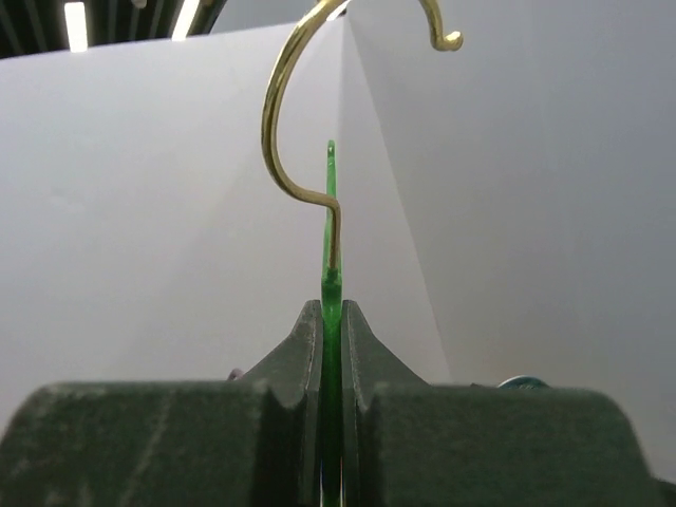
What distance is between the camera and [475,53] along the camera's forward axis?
27.79 inches

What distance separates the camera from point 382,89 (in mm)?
918

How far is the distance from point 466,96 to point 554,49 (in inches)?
6.76

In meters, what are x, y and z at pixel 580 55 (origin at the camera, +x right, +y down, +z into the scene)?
(0.340, -0.285, 0.577)

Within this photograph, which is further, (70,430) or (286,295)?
(286,295)

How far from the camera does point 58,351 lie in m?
0.67

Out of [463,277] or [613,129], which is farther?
[463,277]

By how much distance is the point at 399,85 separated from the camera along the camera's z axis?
87.3cm

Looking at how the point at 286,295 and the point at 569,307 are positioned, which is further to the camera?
the point at 286,295

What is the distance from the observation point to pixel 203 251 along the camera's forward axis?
2.562 ft

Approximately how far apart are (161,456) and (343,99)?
3.136 feet

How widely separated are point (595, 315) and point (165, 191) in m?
0.78

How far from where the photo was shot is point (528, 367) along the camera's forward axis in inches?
33.78

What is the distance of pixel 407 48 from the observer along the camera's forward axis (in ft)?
2.70

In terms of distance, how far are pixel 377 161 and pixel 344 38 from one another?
10.87 inches

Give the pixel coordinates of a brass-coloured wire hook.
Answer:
[266,117]

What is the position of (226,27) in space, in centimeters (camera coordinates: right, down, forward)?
(-36.4, -75.0, 133.9)

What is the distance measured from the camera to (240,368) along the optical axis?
32.37 inches
